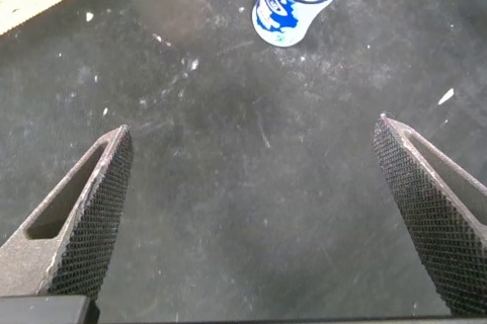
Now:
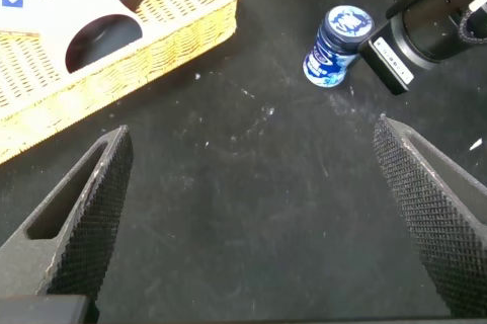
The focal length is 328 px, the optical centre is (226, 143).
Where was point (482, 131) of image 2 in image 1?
[453, 78]
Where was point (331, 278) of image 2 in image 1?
[274, 276]
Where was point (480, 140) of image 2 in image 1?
[451, 90]
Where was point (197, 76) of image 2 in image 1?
[89, 16]
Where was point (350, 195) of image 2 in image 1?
[298, 170]
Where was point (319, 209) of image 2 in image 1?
[258, 190]
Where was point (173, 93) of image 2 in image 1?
[54, 42]
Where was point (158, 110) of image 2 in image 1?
[32, 68]
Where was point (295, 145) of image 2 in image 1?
[227, 107]
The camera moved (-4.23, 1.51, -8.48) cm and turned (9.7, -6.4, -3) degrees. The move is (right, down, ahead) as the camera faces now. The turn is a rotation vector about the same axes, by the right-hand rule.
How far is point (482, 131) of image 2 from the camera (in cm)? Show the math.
Match in image 1: (453, 78)
Lens distortion: small
Without the rotation = (453, 78) rotated by (-9.7, 6.4, 3) degrees = (509, 145)
Shift in x = 509 - 482 = 27 px
Pixels from centre = 509 - 226 = 283 px
Depth = (focal length * move right - pixels from centre * move ahead) / shift = (328 * (-4.23) - 283 * (-8.48)) / 27 = (-1387.44 - (-2399.84)) / 27 = 1012.4 / 27 = 37.5 cm
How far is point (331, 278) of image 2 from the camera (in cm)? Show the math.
Match in image 1: (274, 276)
Lens distortion: small
Without the rotation = (274, 276) rotated by (-9.7, 6.4, 3) degrees = (309, 354)
Shift in y = 354 - 278 = 76 px
Pixels from centre = 354 - 143 = 211 px
Depth = (focal length * move down - pixels from centre * move ahead) / shift = (328 * 1.51 - 211 * (-8.48)) / 76 = (495.28 - (-1789.28)) / 76 = 2284.56 / 76 = 30.1 cm
